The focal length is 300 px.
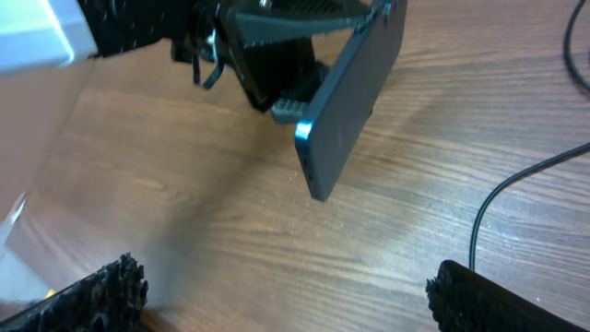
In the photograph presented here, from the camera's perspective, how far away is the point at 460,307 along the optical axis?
82mm

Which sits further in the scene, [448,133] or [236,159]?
[236,159]

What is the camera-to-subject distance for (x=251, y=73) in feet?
0.74

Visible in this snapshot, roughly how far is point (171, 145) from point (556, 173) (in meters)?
0.56

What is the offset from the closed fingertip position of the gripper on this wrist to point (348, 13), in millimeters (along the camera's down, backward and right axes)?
(-117, -67, 30)

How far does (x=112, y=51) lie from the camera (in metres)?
0.22

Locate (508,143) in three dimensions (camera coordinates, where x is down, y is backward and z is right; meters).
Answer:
(-0.023, -0.318, 0.231)

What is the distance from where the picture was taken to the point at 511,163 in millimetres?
311

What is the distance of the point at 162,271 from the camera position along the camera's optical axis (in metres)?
0.48

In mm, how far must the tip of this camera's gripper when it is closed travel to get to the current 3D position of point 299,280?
300

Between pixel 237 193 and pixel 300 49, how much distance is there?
26.8 centimetres

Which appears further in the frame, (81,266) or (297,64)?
(81,266)

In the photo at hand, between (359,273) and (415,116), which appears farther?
(415,116)

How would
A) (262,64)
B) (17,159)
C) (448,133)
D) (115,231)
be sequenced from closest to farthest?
(262,64) < (448,133) < (115,231) < (17,159)

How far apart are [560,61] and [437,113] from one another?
13.1cm

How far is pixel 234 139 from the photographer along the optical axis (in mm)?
496

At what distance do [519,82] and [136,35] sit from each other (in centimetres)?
38.5

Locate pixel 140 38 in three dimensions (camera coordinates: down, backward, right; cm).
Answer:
(-9.5, -22.3, -11.4)

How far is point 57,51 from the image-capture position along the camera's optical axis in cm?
19.6

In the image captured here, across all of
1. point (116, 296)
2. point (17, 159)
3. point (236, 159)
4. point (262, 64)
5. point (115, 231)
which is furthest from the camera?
point (17, 159)

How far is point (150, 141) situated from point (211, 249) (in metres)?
0.28

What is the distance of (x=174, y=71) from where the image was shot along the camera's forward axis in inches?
25.08

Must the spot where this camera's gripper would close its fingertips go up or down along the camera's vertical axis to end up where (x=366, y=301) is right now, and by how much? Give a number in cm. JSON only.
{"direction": "down", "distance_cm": 11.7}

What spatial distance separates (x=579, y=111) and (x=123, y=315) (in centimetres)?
41.1

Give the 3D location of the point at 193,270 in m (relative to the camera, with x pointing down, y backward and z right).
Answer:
(0.161, -0.452, -0.151)

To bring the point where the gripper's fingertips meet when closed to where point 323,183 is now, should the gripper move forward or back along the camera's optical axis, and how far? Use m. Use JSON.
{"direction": "forward", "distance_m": 0.074}

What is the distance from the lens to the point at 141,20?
8.49 inches
